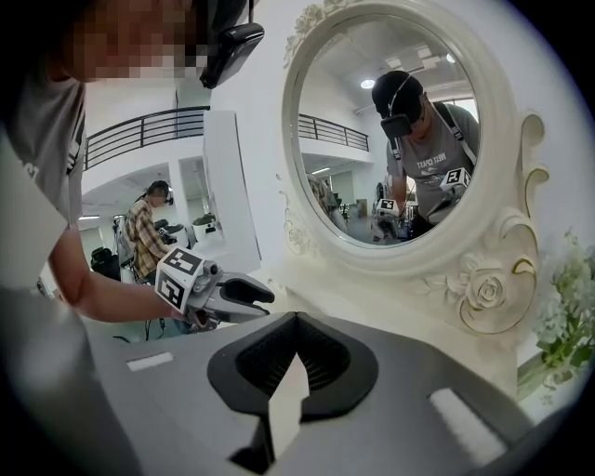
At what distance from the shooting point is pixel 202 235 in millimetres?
2193

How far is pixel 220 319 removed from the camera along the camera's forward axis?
0.645 feet

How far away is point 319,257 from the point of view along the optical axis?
18.43 inches

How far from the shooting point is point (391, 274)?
0.25 meters

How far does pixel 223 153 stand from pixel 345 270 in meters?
1.22

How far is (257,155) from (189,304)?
2.530ft

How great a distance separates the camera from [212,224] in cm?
222.9

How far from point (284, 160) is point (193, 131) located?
389.7 centimetres

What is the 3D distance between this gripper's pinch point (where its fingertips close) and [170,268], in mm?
195

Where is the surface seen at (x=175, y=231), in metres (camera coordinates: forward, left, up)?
(1.997, 2.129, 0.173)

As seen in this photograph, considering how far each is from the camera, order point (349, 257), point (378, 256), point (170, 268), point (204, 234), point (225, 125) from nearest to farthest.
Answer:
1. point (170, 268)
2. point (378, 256)
3. point (349, 257)
4. point (225, 125)
5. point (204, 234)

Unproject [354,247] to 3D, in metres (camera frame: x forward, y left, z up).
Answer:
(0.330, -0.139, -0.017)

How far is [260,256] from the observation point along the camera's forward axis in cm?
130.0

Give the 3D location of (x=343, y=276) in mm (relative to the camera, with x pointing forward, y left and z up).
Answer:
(389, -132, -103)

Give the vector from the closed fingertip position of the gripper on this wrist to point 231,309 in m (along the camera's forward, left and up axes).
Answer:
(0.082, 0.092, -0.049)

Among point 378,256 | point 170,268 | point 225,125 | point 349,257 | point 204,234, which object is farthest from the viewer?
point 204,234

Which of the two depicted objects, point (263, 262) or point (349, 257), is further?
point (263, 262)

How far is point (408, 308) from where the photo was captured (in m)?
0.23

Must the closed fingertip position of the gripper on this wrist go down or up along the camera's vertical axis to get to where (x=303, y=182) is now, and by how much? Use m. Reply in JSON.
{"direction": "up", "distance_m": 0.242}

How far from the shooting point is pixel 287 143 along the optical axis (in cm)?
41.6

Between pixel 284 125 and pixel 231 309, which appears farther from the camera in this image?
pixel 284 125

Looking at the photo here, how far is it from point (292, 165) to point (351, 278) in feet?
1.30

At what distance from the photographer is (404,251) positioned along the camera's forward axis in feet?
0.74

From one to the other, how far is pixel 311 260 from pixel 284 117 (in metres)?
0.51

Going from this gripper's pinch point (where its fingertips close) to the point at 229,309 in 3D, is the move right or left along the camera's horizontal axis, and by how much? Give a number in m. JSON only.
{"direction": "left", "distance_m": 0.095}

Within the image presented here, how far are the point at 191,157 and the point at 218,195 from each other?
2668 mm
